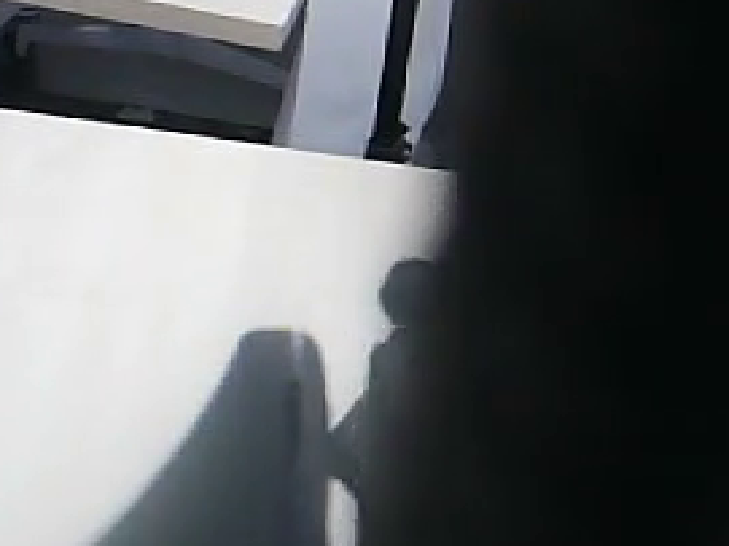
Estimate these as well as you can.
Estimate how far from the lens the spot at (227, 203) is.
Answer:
About 31.4 in
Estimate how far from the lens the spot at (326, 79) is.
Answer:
About 40.7 in
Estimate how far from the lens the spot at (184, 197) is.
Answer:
About 31.4 in
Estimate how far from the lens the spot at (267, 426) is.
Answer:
About 3.8 in
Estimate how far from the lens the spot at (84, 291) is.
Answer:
About 27.3 in
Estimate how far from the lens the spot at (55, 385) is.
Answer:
About 24.5 in
